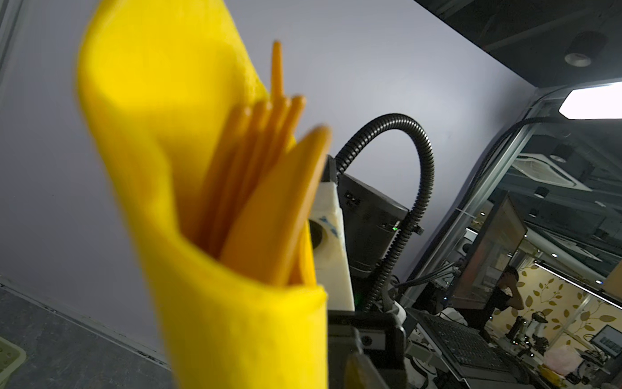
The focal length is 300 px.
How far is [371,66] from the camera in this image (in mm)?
673

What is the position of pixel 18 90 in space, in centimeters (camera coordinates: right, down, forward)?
(-60.8, -20.2, 56.1)

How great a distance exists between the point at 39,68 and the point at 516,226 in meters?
1.074

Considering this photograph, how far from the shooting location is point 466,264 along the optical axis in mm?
597

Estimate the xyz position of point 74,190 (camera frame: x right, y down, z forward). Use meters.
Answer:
(-0.524, -0.008, 0.610)

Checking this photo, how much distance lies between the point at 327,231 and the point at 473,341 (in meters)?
0.878

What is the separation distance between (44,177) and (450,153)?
2.989 feet

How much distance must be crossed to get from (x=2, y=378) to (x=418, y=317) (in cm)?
77.6

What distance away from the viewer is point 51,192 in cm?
60.2

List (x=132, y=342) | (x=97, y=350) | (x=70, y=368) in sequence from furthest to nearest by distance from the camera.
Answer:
1. (x=132, y=342)
2. (x=97, y=350)
3. (x=70, y=368)

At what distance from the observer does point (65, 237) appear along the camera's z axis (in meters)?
0.621

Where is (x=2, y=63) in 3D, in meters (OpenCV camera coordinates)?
(-0.620, -0.246, 0.540)

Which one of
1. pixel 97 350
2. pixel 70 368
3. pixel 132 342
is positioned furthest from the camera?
pixel 132 342

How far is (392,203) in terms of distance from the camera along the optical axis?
215 millimetres

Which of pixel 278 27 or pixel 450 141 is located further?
pixel 450 141

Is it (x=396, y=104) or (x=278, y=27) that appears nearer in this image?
(x=278, y=27)

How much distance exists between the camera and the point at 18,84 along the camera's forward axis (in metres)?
0.559

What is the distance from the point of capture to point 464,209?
74.6cm

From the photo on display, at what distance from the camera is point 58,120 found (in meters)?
0.583

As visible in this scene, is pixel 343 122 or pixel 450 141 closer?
pixel 343 122

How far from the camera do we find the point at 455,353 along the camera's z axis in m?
0.684

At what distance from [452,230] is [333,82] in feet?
1.397

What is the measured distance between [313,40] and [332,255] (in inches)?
23.54
